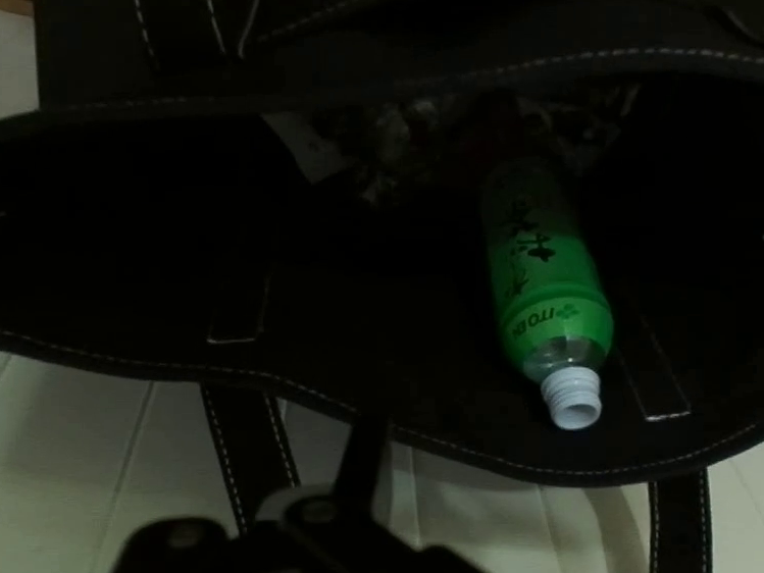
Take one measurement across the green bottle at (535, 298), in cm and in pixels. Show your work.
Actual size ~ 6.2 cm
Edges: (497, 312), (597, 276)
Size in pixels = sqrt((597 - 497)**2 + (312 - 276)**2) = 106 px
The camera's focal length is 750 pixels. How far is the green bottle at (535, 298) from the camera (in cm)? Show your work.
Distance = focal length * actual size / size in pixels = 750 * 6.2 / 106 = 43.9 cm
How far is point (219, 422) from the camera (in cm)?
34.0
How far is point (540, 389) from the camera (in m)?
0.422
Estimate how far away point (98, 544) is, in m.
0.365
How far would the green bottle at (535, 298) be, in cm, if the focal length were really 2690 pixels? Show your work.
Distance = focal length * actual size / size in pixels = 2690 * 6.2 / 106 = 157.3 cm
